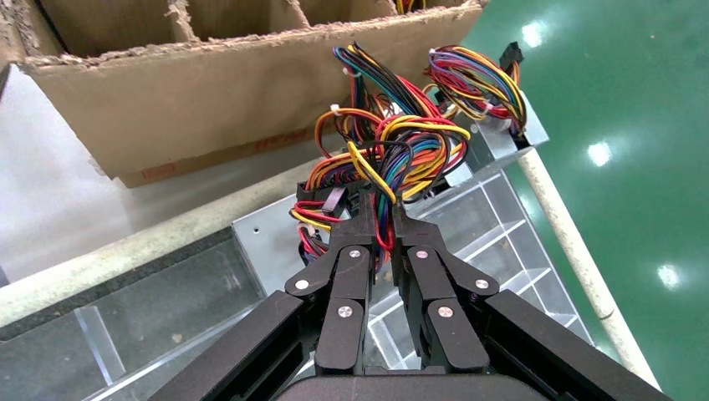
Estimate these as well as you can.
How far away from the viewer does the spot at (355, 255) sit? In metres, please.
I'd say 0.113 metres.
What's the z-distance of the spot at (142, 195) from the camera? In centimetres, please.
The spot at (142, 195) sits about 44.6 centimetres away.
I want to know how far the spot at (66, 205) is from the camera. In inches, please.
Maybe 16.4 inches.
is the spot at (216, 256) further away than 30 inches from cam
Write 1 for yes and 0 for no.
0
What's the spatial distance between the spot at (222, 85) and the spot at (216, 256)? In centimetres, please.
Somewhere around 18.6 centimetres.
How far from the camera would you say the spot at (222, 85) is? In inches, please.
Its depth is about 11.2 inches.
